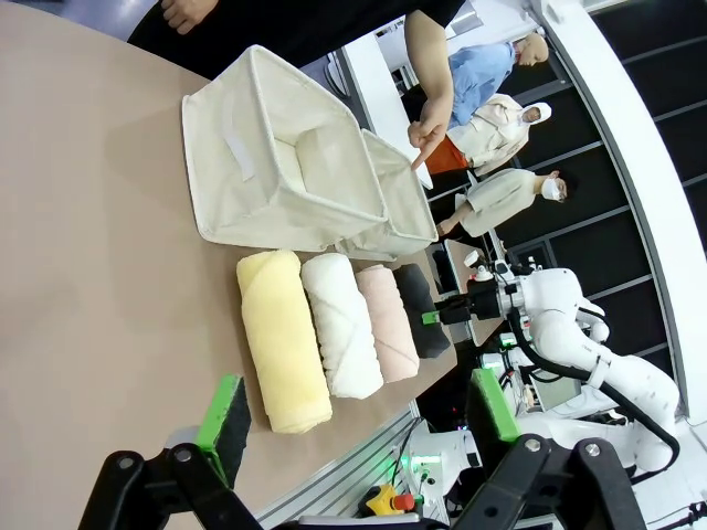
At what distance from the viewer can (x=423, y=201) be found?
36.92 inches

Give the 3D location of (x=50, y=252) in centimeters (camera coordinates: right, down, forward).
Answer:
(-26.1, -1.6, 27.6)

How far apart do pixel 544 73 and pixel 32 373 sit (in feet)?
15.923

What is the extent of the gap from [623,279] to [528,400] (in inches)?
83.24

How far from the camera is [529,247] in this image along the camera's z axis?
4.148m

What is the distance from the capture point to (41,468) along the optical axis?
207mm

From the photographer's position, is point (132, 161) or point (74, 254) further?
point (132, 161)

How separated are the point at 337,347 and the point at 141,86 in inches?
17.26

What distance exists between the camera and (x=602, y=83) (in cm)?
334.5

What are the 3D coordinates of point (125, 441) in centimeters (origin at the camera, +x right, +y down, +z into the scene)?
(-19.5, 14.5, 28.4)

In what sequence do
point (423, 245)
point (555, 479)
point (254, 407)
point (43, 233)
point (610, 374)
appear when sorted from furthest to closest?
point (423, 245)
point (610, 374)
point (254, 407)
point (43, 233)
point (555, 479)

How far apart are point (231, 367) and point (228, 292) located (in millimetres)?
91

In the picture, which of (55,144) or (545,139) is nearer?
(55,144)

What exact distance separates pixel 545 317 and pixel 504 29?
431.9 cm

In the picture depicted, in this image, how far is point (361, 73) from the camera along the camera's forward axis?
4.480 ft

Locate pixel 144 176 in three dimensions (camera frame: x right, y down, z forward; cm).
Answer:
(-23.3, -10.7, 39.9)

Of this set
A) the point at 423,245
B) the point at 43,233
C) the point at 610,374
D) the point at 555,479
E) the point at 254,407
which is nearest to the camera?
the point at 555,479

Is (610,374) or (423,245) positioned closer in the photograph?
(610,374)

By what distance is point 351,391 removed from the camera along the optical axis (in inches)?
20.94

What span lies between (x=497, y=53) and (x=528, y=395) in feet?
7.467

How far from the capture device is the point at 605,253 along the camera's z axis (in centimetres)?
371.8

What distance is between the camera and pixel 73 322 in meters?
0.279

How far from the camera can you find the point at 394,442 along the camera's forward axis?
97.9 cm
